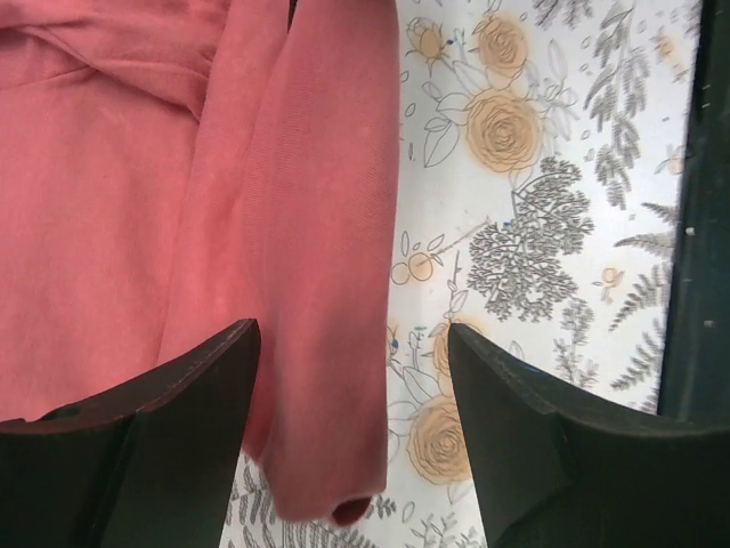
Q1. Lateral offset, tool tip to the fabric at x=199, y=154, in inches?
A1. 2.2 in left.

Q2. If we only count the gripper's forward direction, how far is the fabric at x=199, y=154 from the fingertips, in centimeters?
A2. About 5.6 cm.

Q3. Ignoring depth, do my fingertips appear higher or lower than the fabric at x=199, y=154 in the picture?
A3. Lower.

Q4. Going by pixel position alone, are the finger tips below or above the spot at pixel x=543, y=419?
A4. Above.

